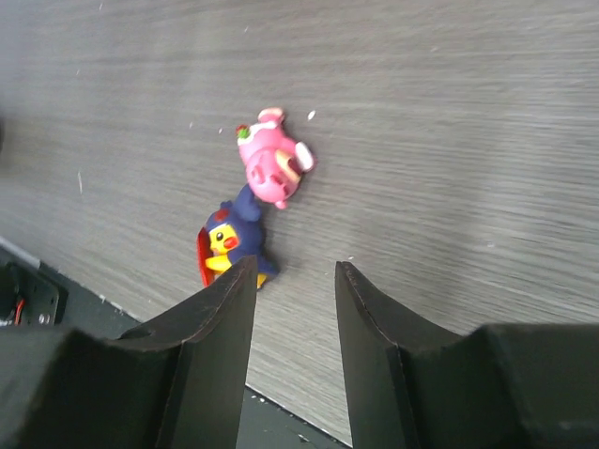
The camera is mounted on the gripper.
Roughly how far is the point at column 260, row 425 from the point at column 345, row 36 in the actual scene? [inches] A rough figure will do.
around 10 inches
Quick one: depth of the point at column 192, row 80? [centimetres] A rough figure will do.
around 30 centimetres
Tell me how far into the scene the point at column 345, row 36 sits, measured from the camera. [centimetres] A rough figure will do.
around 23 centimetres
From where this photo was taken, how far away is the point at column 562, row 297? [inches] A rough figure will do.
around 7 inches
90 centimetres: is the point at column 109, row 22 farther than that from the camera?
no
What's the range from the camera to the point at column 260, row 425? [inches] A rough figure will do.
around 10 inches
